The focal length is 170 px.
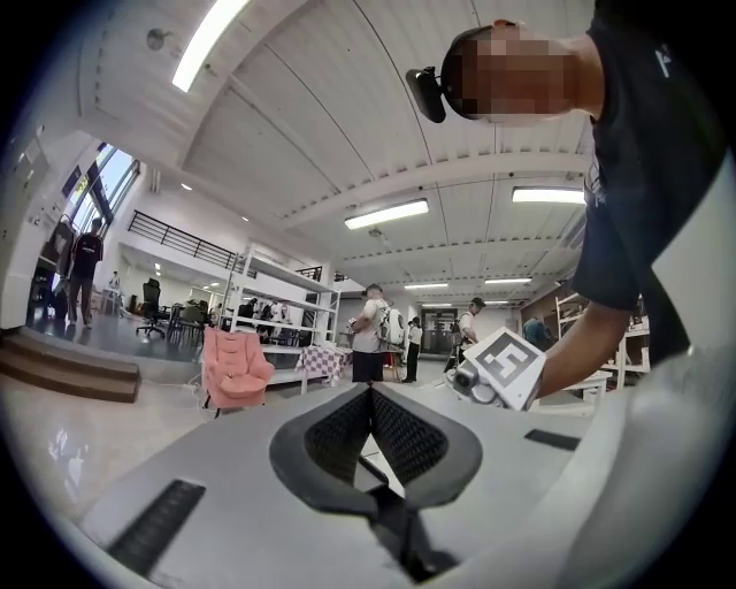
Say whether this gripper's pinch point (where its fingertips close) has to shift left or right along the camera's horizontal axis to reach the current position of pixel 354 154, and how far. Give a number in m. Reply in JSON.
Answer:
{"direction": "left", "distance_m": 0.187}

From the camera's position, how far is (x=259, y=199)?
95.31 inches

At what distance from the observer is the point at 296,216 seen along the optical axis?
2744 millimetres

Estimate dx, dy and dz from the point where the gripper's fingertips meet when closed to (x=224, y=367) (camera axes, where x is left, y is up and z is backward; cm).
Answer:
(151.9, -71.2, -130.2)

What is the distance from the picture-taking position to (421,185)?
6.815 ft

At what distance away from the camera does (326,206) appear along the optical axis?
242.5 cm

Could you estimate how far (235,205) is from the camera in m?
2.186

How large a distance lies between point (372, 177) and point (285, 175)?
1.201 meters

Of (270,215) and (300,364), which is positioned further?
(270,215)

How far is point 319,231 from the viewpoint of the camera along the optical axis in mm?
3454

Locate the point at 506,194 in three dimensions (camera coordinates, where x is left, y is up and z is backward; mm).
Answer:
(-1922, 1400, -1870)

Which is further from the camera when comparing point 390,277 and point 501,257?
point 390,277

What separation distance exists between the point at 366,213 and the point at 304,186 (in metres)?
1.025

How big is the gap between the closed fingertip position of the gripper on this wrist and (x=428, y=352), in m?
7.964

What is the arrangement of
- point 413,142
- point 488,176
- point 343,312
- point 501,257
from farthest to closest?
point 343,312, point 501,257, point 488,176, point 413,142

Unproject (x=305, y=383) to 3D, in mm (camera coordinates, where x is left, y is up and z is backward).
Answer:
(944, -1308, -2278)

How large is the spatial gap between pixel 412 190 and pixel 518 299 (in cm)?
649.0

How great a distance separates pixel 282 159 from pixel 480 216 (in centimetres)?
302.8

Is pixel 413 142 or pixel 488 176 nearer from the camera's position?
pixel 413 142

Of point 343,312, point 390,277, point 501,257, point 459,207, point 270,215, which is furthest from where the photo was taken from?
point 343,312

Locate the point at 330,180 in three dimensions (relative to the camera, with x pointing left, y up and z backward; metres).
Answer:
(0.540, 1.565, -2.093)

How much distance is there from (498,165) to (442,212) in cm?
114.4

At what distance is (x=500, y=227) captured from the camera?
2.531m

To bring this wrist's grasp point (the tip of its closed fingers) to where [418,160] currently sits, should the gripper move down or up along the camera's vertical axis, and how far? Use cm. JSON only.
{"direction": "up", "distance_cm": 161.9}

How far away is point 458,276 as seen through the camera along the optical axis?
4907 millimetres

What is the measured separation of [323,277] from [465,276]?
407.3cm

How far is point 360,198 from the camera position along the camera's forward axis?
218.1 centimetres
